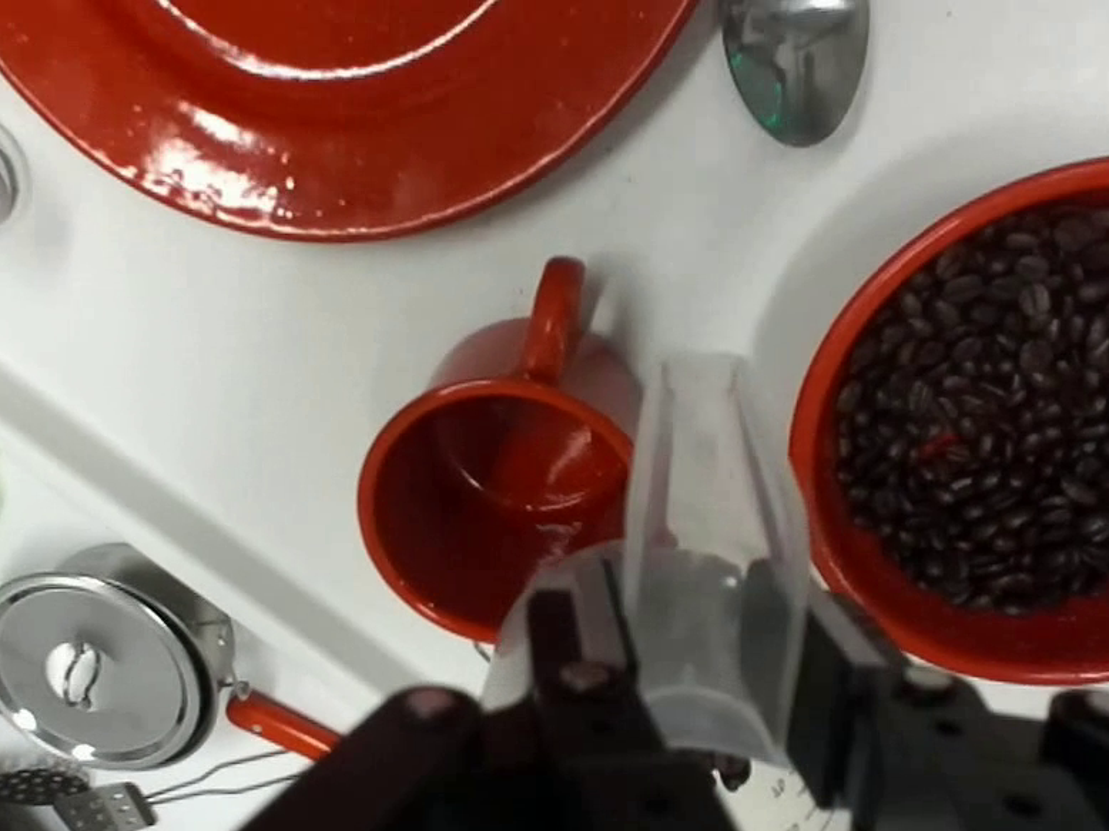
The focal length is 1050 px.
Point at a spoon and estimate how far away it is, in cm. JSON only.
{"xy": [797, 40], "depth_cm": 30.4}
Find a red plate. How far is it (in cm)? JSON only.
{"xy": [322, 119], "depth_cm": 33.7}
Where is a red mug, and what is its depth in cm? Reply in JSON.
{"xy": [493, 479], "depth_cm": 38.4}
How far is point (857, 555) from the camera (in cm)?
34.5
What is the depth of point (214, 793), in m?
0.512
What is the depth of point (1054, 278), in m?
0.308
